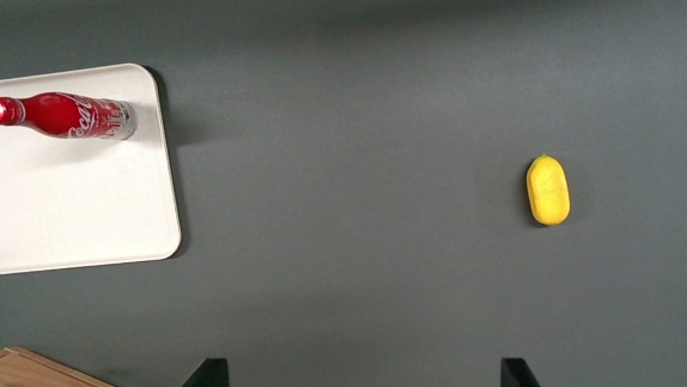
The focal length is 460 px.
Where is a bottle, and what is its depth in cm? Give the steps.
Pixel: (62, 115)
Opposite edges: (64, 138), (70, 95)
Apparent size = √((70 − 64)² + (138 − 95)²) = 43 px
Real size ≈ 4.9 cm
Distance from the camera = focal length × real size ÷ apparent size = 460 × 4.9 ÷ 43 = 52.4 cm
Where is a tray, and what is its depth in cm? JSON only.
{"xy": [89, 201], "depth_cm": 63.7}
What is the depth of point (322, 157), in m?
0.608
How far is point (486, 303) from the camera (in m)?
0.621
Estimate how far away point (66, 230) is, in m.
0.644
